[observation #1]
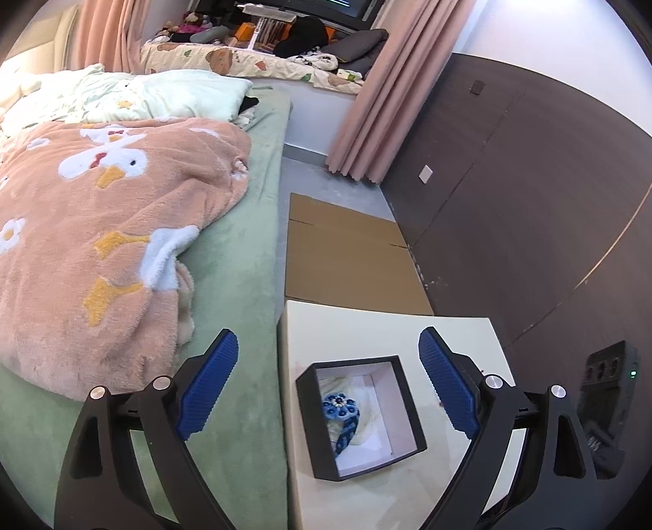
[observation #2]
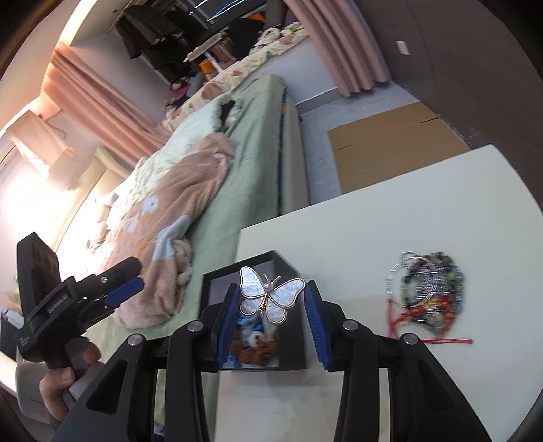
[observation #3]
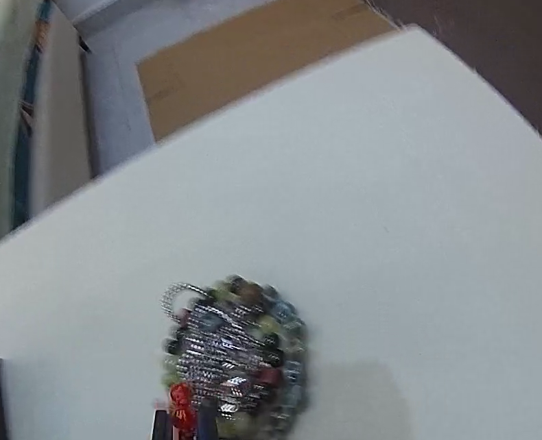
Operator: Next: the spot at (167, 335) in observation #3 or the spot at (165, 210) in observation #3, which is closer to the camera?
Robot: spot at (167, 335) in observation #3
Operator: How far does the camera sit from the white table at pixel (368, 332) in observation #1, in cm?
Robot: 34.9
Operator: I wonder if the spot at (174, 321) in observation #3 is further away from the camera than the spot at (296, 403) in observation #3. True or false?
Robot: true
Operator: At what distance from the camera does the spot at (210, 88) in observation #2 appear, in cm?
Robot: 136.0
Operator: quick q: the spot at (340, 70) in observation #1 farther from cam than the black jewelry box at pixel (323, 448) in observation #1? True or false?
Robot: true
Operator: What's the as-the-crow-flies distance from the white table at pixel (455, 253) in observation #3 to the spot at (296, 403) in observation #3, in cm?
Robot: 9.4
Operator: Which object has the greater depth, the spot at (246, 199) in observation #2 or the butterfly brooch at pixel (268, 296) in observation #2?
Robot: spot at (246, 199) in observation #2
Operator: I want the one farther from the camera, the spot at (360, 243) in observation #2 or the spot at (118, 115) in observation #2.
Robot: spot at (118, 115) in observation #2
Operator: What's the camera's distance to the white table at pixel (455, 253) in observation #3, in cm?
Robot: 17.3
